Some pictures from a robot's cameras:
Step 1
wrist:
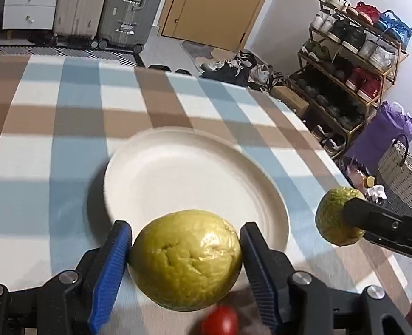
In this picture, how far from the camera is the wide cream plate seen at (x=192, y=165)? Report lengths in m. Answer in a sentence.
In this image, the depth of the wide cream plate seen at (x=192, y=165) is roughly 0.315m.
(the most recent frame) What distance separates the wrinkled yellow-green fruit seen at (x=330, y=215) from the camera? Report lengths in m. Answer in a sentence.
The wrinkled yellow-green fruit seen at (x=330, y=215) has a depth from the camera of 0.182m.
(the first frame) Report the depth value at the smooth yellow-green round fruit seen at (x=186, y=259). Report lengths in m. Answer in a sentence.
The estimated depth of the smooth yellow-green round fruit seen at (x=186, y=259) from the camera is 0.097m.
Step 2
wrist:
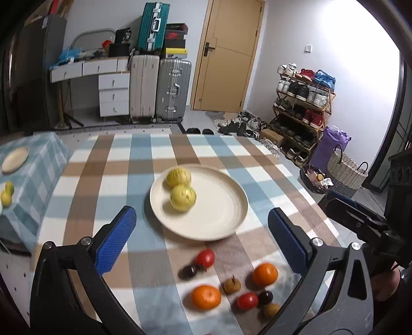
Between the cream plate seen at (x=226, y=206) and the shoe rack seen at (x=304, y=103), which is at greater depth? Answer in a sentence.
Measured from the camera, the farther of the cream plate seen at (x=226, y=206) and the shoe rack seen at (x=304, y=103) is the shoe rack.
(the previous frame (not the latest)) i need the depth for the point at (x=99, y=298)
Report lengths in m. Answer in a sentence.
The camera is separated from the point at (x=99, y=298) by 0.072m.
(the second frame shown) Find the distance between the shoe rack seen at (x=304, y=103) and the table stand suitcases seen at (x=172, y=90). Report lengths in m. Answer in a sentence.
Measured point to point, the shoe rack seen at (x=304, y=103) and the table stand suitcases seen at (x=172, y=90) are 1.480m apart.
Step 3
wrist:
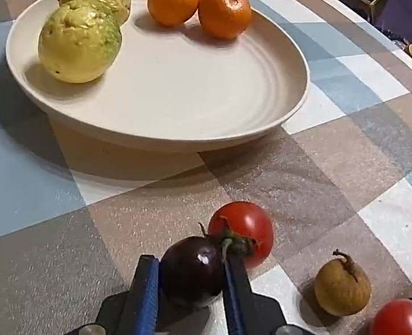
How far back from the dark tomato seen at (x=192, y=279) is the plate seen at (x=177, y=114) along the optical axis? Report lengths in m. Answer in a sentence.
From the camera, the plate seen at (x=177, y=114) is more distant than the dark tomato seen at (x=192, y=279) by 0.084m.
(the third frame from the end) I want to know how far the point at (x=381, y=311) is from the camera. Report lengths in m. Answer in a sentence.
The camera sees the point at (x=381, y=311) at a depth of 0.058m.
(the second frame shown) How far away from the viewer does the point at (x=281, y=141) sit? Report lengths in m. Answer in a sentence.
The z-distance from the camera to the point at (x=281, y=141) is 1.626m.
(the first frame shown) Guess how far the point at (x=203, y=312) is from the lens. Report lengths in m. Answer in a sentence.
The range from the camera to the point at (x=203, y=312) is 0.197m.
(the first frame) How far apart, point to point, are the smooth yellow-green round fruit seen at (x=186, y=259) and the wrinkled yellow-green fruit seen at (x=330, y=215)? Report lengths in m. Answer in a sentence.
The estimated distance from the wrinkled yellow-green fruit seen at (x=330, y=215) to the smooth yellow-green round fruit seen at (x=186, y=259) is 0.133m.
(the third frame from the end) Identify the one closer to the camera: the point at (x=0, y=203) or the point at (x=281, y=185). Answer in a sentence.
Looking at the point at (x=0, y=203) and the point at (x=281, y=185), what sits nearer the lens is the point at (x=0, y=203).
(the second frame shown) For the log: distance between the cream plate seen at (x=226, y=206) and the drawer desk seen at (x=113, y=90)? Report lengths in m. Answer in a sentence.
The segment joining the cream plate seen at (x=226, y=206) and the drawer desk seen at (x=113, y=90) has a length of 1.674m.
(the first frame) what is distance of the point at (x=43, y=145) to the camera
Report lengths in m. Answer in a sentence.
From the lens, the point at (x=43, y=145) is about 0.249m away.
